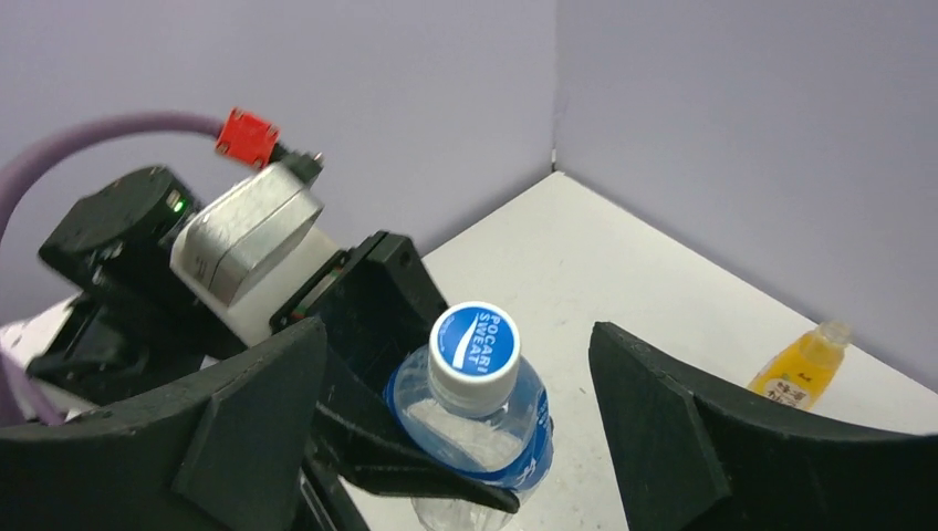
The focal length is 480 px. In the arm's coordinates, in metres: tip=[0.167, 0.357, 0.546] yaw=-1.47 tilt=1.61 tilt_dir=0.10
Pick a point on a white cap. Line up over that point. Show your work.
White cap: pixel (473, 334)
Spot straight below the gripper: (457, 332)
Gap right in the picture ≈ 0.005 m
Gap up in the picture ≈ -0.001 m
Picture right, in the arm's axes = (cos(yaw), sin(yaw)) = (cos(-1.47), sin(-1.47)) = (0.101, -0.995)
Picture up, in the arm's axes = (-sin(yaw), cos(yaw)) = (0.995, 0.101)
Move = gap right × picture right + gap up × picture up = 0.005 × (0.101, -0.995) + (-0.001) × (0.995, 0.101) = (0.000, -0.005) m
New position = tip + move = (0.167, 0.357) + (0.000, -0.005) = (0.167, 0.352) m
Distance to move = √(0.000² + (-0.005)²) = 0.005 m
Lined up already (within 0.02 m)? 0.005 < 0.02, so yes
